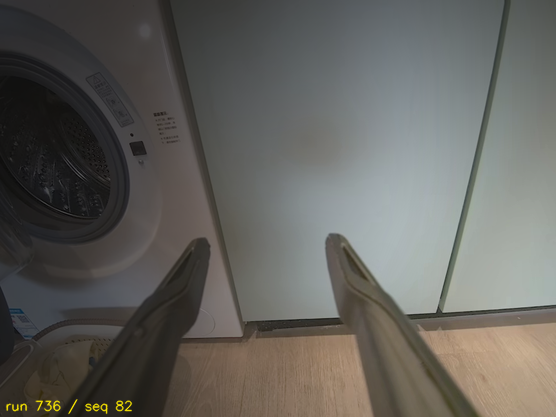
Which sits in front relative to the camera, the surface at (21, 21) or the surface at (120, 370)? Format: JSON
{"estimate": "surface at (120, 370)"}

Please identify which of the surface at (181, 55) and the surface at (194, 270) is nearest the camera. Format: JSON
{"estimate": "surface at (194, 270)"}

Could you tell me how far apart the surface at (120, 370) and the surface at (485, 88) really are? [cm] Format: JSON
{"estimate_cm": 49.2}

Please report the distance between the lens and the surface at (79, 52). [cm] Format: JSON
{"estimate_cm": 36.6}

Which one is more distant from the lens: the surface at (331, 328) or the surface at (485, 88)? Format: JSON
{"estimate": "surface at (331, 328)"}

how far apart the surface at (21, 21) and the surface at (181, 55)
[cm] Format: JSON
{"estimate_cm": 21.4}

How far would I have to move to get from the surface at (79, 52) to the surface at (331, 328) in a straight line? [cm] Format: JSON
{"estimate_cm": 70.7}

